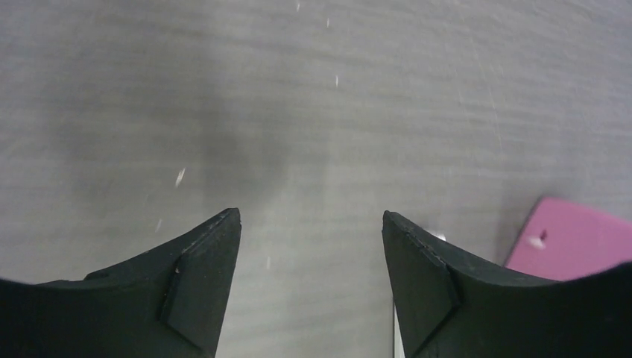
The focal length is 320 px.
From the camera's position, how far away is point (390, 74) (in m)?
0.22

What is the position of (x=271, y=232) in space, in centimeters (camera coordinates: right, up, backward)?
(-2.7, -3.2, -19.7)

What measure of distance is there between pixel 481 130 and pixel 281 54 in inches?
6.91

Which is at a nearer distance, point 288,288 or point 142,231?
point 142,231

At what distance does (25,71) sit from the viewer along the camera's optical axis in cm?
13.8

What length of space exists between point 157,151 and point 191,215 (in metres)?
0.04

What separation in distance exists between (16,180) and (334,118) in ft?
0.53

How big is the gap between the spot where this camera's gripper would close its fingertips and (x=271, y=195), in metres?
0.05

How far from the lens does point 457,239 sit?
0.878 feet

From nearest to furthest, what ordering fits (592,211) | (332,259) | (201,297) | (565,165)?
(201,297)
(332,259)
(592,211)
(565,165)

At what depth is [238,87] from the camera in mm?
177

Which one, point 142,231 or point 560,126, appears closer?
point 142,231

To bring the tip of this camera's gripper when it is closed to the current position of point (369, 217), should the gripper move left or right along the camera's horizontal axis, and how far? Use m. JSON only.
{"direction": "right", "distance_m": 0.041}

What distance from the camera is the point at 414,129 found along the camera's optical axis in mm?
232

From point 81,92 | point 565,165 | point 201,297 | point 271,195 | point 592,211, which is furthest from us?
point 565,165

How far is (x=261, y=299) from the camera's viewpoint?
20.0cm

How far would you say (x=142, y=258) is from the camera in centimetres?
9.2

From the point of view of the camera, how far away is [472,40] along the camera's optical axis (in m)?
0.24

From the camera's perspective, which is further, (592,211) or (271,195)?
(592,211)

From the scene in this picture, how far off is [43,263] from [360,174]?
17.8cm

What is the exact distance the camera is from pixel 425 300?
0.10m

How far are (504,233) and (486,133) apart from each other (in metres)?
0.10

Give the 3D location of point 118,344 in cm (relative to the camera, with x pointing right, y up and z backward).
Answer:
(-3.8, -3.2, -6.1)

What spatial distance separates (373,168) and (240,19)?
0.12 metres

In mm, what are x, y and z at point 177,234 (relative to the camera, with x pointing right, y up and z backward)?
(-75, -30, -173)

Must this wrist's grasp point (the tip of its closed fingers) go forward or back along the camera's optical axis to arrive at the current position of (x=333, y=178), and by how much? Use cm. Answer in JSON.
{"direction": "forward", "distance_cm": 6.1}

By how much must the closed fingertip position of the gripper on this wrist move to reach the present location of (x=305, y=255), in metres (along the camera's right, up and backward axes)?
(-0.004, -0.031, -0.060)
